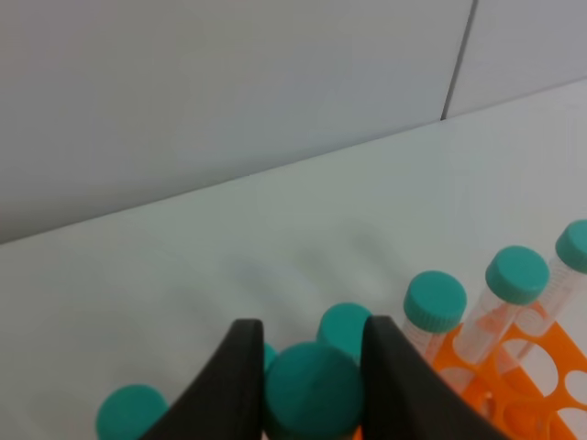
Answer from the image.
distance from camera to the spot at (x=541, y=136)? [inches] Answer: 17.2
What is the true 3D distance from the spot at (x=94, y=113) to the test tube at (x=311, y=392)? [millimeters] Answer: 250
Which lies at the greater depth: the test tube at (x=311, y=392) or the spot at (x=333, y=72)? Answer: spot at (x=333, y=72)
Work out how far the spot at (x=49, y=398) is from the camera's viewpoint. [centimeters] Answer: 27.3
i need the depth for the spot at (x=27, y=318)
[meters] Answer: 0.301
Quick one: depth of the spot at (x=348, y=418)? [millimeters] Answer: 102
